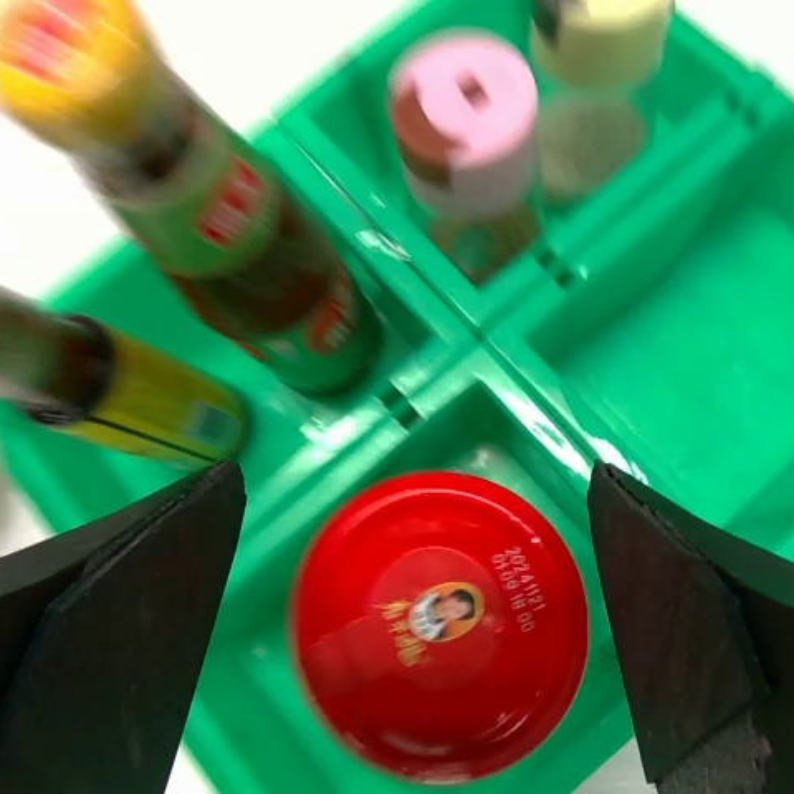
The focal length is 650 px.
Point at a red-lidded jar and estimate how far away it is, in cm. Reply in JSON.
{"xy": [437, 621], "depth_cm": 13.0}
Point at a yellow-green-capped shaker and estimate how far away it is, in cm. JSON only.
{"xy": [601, 37], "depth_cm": 20.7}
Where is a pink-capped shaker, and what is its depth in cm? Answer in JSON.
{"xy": [463, 124], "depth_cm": 20.0}
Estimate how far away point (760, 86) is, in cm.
22.9
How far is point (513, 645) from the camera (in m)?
0.13
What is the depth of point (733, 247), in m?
0.30
